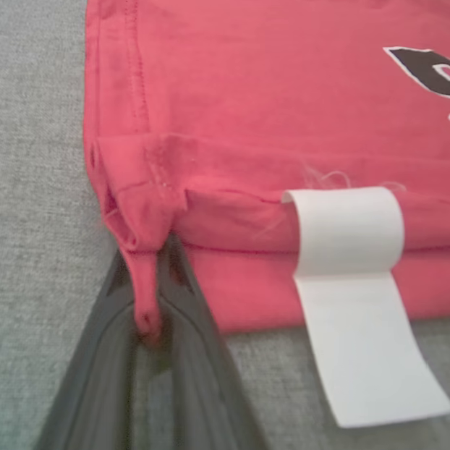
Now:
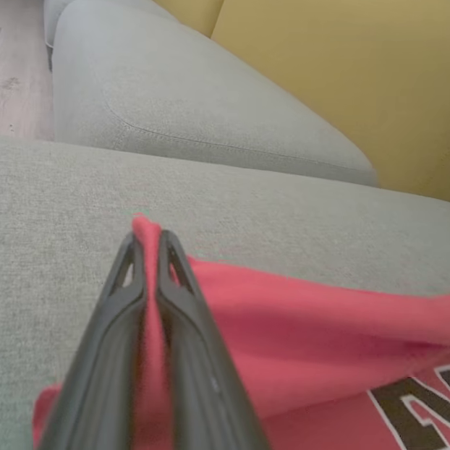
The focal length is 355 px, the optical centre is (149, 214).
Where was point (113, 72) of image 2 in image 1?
out of view
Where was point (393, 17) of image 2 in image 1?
out of view
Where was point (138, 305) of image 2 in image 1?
on the gripper
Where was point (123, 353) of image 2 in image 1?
on the gripper
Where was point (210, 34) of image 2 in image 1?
out of view
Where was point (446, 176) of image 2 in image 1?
out of view
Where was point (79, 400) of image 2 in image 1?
on the gripper
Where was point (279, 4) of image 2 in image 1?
out of view
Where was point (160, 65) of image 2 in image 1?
out of view
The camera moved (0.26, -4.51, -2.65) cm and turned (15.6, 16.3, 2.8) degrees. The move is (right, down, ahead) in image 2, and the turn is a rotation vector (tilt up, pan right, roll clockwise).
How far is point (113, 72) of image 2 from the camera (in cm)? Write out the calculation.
Same point in image 1: out of view, so can't triangulate
Estimated depth: about 61.4 cm
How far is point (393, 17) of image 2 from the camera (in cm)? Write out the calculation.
Same point in image 1: out of view, so can't triangulate
Estimated depth: about 73.1 cm
